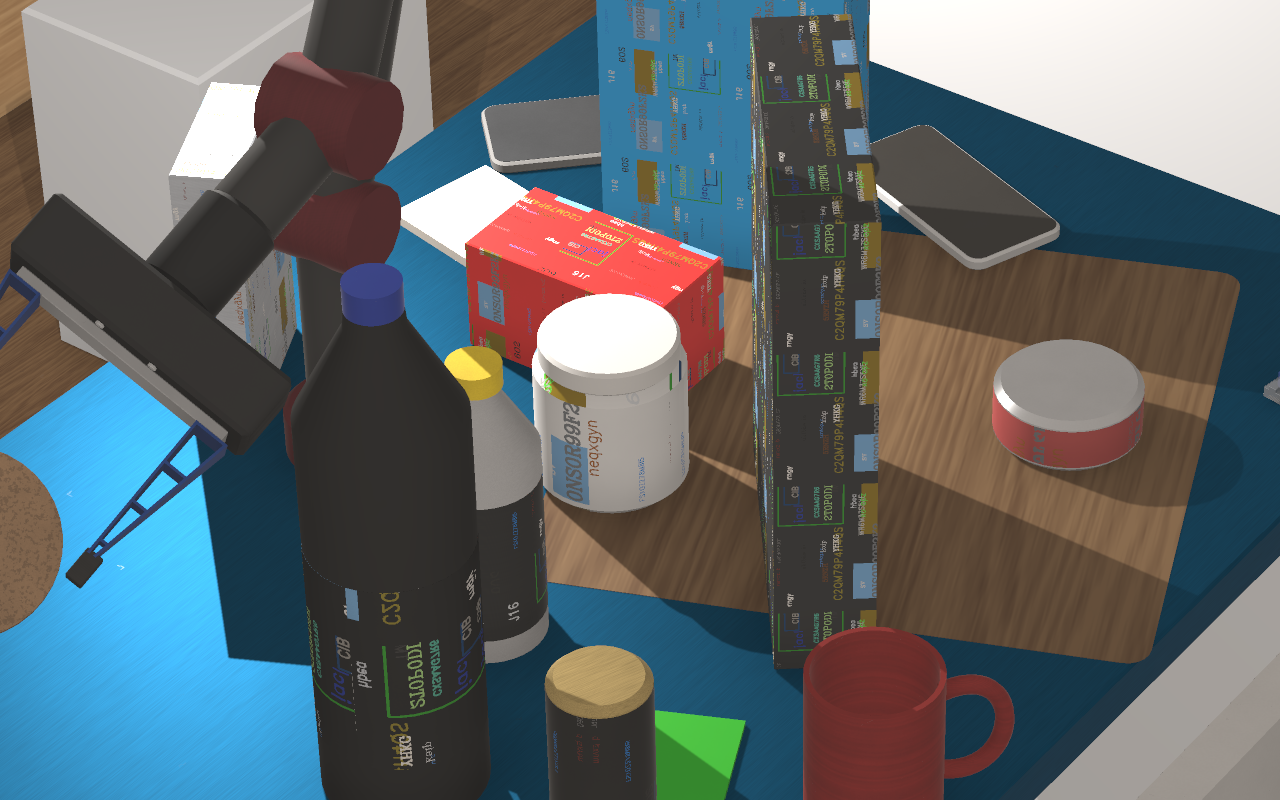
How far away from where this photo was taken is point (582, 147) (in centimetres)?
277.5

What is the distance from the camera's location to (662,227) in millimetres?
2679

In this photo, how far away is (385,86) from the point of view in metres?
2.31

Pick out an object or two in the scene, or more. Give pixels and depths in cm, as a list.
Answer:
- bottle [391, 557]: 218.5 cm
- can [1068, 405]: 250.7 cm

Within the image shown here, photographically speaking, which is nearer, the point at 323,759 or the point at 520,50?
the point at 323,759

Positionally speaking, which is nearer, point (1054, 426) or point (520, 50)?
point (1054, 426)

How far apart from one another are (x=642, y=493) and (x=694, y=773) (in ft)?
0.72

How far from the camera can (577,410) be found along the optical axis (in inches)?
96.44

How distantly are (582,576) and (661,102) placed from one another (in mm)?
324

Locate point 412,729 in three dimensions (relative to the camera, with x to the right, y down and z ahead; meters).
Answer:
(-0.114, 0.165, 2.252)

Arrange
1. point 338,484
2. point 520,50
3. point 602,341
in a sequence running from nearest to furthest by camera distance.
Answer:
point 338,484
point 602,341
point 520,50

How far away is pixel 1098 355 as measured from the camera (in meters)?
2.54

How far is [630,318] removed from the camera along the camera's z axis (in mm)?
2477

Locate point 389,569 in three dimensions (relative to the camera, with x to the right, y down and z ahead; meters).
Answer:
(-0.122, 0.083, 2.189)

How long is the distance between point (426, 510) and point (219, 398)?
144 mm

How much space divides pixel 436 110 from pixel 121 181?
556 millimetres

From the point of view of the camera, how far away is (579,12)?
15.106 feet

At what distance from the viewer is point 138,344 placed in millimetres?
2254
